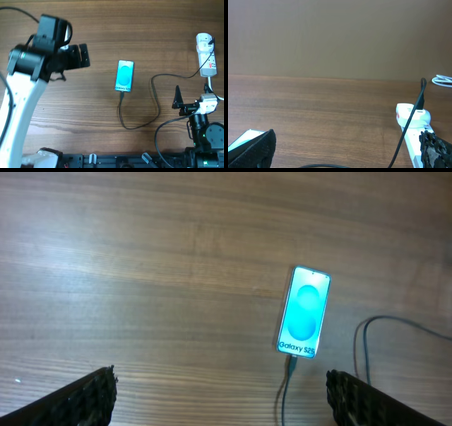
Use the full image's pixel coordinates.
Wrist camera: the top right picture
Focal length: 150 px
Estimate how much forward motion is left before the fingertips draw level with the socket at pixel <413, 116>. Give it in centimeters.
19.9cm

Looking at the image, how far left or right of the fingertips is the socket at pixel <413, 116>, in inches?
5.5in right

